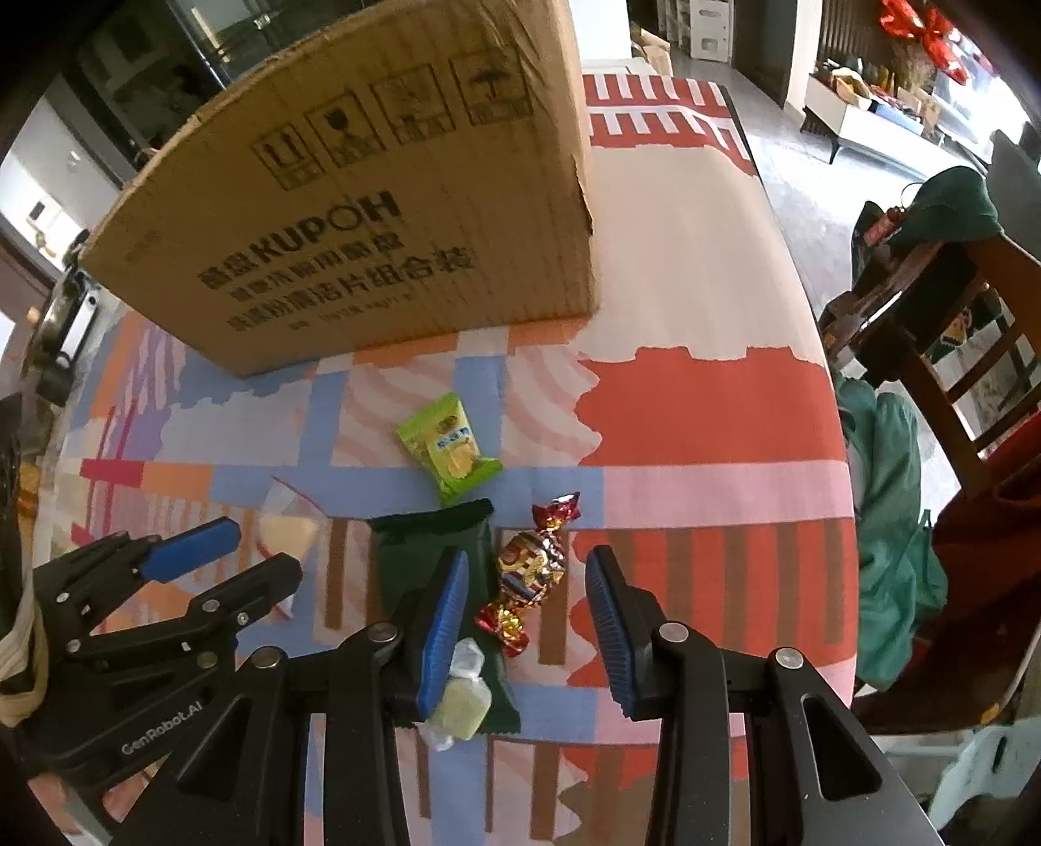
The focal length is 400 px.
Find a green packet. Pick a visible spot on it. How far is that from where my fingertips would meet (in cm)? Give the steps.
Where the fingertips would meet: pixel (529, 558), depth: about 12.9 cm
Green packet: pixel (439, 438), depth: about 16.0 cm
Ahead = object depth - fingertip depth = 16.0 - 12.9 = 3.1 cm
Right of the fingertips: about -3.6 cm
Down from the fingertips: about -4.0 cm
Distance = sqrt(ahead^2 + right^2 + down^2) = sqrt(3.1^2 + (-3.6)^2 + (-4.0)^2) = 6.2 cm
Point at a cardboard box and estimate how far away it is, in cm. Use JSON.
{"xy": [384, 183], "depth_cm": 9.8}
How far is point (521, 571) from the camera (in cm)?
13.1
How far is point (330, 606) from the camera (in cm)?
15.6
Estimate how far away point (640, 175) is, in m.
0.210
